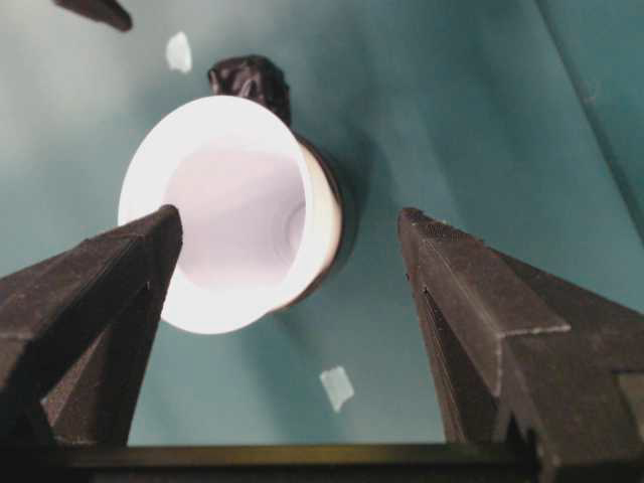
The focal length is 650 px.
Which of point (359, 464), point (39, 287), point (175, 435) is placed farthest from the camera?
point (175, 435)

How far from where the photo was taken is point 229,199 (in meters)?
0.275

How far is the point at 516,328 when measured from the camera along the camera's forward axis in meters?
0.087

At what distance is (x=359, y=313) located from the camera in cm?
30.5

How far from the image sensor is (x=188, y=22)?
0.310 meters

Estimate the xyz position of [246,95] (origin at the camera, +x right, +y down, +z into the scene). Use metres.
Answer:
(-0.026, -0.057, 0.239)

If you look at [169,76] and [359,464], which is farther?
[169,76]

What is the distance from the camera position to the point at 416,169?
296mm

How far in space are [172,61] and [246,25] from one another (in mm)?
39

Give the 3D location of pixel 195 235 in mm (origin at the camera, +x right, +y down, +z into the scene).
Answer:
(-49, -6, 261)

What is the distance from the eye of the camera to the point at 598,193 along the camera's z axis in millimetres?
284

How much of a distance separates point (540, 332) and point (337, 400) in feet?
0.758

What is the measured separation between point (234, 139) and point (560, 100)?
14.3 centimetres

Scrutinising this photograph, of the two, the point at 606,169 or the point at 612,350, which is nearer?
the point at 612,350

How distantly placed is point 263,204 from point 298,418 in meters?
0.104

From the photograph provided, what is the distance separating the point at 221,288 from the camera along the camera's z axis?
255 millimetres

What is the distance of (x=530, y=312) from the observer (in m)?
0.092

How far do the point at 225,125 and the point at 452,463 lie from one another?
184 millimetres

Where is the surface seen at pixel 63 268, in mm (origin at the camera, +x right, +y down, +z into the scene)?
(-42, 3, 107)

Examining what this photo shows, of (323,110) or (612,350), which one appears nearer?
(612,350)

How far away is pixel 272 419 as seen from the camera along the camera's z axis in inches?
12.40

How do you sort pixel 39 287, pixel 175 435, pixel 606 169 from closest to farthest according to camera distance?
pixel 39 287, pixel 606 169, pixel 175 435

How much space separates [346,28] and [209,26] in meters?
0.065
